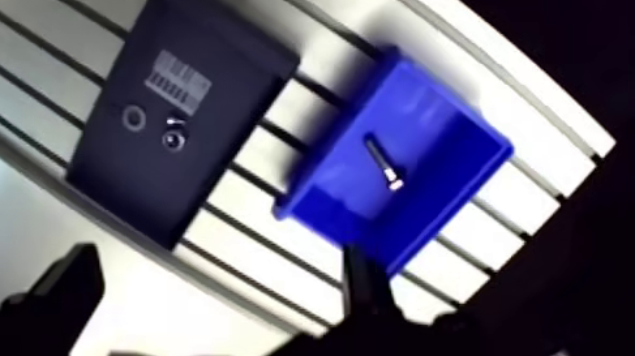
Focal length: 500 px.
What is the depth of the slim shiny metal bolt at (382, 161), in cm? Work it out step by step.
Actual size ≈ 4.9 cm
Edge pixels: (368, 136), (398, 188)
Size in the image = √((398 − 368)² + (188 − 136)²) = 60 px
Depth = focal length × actual size / size in the image = 500 × 4.9 / 60 = 40.8 cm
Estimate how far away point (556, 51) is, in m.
1.182
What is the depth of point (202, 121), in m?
0.410
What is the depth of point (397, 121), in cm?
39.9
